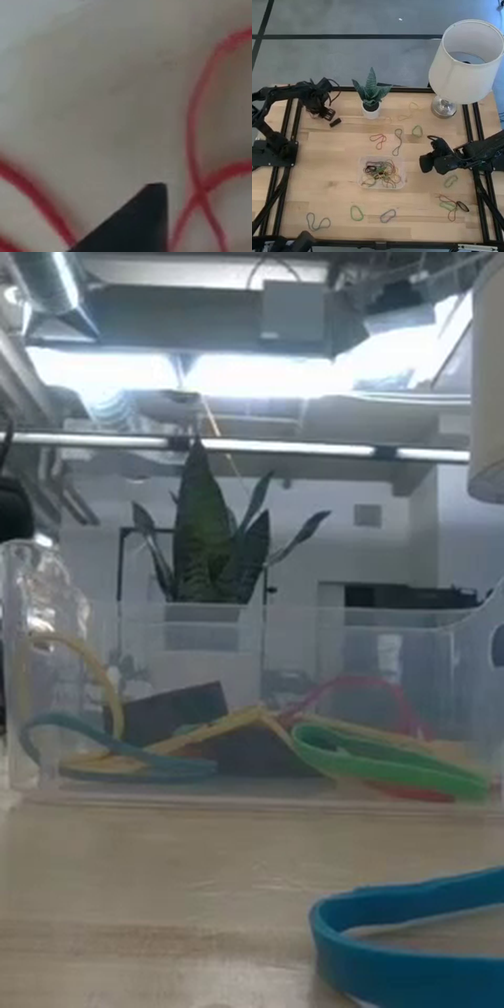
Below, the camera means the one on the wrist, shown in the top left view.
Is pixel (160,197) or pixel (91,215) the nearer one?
pixel (160,197)
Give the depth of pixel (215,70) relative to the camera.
0.108 metres
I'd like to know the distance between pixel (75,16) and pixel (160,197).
0.041 metres
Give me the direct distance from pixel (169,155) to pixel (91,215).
0.024 metres
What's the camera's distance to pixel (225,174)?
0.114 metres
